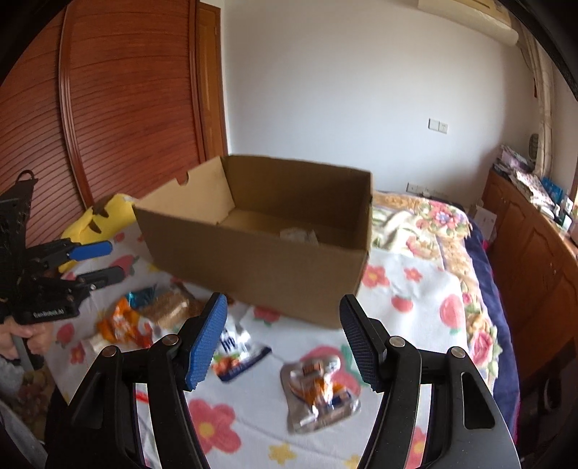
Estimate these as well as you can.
For point (292, 55) versus the blue-and-white packet @ (234, 351), closer to the camera is the blue-and-white packet @ (234, 351).
Looking through the camera, point (163, 331) is about twenty-one centimetres away.
Point (118, 247) appears at a camera distance of thirty-eight centimetres.
The actual distance between the silver pouch @ (318, 389) and point (163, 331) is close to eighteen centimetres.
From the look of it, the silver pouch @ (318, 389) is eighteen centimetres from the camera.
The z-distance from the camera to point (346, 177) is thirty-seven centimetres.
From the look of it, point (304, 267) is twenty centimetres from the camera.
The nearer to the camera, of point (409, 185) and point (288, 245), is point (288, 245).
